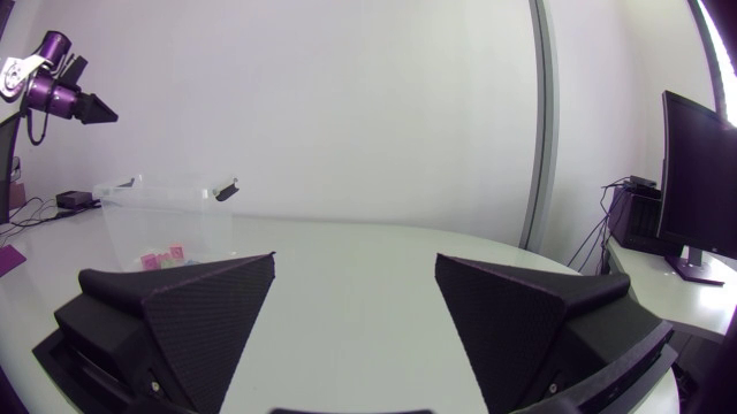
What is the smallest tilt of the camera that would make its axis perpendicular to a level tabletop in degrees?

74 degrees

